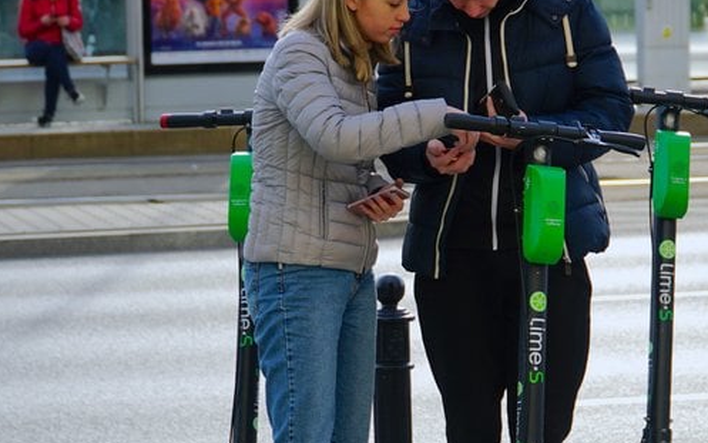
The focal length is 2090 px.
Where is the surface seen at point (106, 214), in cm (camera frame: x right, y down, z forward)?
(-178, -5, 1512)

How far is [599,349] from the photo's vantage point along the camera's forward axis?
10165 millimetres

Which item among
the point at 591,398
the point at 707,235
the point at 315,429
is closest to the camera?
the point at 315,429

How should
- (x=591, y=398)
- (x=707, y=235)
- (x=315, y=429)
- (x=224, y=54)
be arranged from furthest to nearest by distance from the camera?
(x=224, y=54) → (x=707, y=235) → (x=591, y=398) → (x=315, y=429)

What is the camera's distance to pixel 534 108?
5.35 metres

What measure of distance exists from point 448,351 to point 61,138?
15.6m

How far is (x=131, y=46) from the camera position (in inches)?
845

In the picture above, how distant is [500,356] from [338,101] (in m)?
0.91

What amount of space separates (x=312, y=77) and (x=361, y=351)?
0.72 m

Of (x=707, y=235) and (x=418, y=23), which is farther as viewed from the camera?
(x=707, y=235)

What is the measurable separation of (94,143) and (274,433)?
15.8 meters

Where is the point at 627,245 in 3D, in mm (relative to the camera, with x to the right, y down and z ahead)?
(1817, 160, 13824)

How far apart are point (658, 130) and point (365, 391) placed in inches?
47.5

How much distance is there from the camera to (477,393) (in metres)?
5.39

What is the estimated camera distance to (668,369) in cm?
582

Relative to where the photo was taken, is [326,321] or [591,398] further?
[591,398]

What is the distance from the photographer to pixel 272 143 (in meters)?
5.06

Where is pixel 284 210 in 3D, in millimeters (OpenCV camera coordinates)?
(-168, -27, 5049)

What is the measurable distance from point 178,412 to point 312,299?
390cm

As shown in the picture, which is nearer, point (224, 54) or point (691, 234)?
point (691, 234)

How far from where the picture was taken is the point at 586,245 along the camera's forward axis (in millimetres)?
5305

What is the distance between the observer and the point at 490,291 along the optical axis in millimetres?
5346

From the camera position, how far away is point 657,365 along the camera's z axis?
580 centimetres
